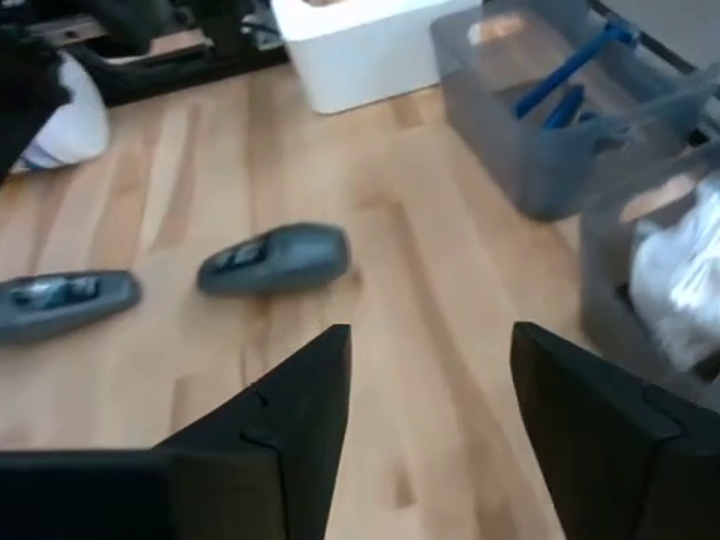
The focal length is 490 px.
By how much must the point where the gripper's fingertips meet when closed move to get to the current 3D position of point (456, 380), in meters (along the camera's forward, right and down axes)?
(0.168, 0.037, 0.045)

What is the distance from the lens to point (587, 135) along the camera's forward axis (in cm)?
27.7

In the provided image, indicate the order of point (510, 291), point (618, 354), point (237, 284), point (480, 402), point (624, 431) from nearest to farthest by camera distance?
point (624, 431), point (618, 354), point (480, 402), point (510, 291), point (237, 284)

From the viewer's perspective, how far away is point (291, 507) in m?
0.065

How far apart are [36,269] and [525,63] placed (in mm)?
466

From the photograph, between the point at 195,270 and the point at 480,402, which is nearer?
the point at 480,402

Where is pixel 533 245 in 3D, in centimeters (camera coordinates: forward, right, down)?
(32.9, 12.0, -1.7)

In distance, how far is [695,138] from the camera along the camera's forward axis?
34.6cm

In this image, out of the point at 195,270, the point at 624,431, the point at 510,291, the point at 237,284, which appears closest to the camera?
the point at 624,431

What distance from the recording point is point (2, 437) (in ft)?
1.038

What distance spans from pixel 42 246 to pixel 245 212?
182 millimetres

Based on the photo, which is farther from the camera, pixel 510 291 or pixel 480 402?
pixel 510 291

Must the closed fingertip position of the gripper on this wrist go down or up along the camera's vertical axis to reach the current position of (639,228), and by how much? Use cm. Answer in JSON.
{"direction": "up", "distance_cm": 4.0}

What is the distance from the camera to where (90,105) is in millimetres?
515

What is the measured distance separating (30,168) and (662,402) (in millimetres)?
582

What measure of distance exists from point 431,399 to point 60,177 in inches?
17.70

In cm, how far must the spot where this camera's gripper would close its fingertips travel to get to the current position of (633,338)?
15.6

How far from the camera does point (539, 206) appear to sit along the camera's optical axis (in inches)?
13.00

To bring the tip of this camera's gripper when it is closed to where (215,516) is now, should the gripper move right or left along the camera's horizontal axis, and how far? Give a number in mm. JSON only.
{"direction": "left", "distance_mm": 31}

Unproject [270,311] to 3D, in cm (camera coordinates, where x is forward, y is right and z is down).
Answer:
(33.9, -6.0, 2.8)

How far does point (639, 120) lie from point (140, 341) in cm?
35.4

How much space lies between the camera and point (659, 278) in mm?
226

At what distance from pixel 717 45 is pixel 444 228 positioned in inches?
89.46

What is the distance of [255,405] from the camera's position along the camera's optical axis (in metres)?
0.069

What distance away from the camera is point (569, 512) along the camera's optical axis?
79mm

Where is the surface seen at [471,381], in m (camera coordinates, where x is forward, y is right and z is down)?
(0.273, 0.064, 0.063)
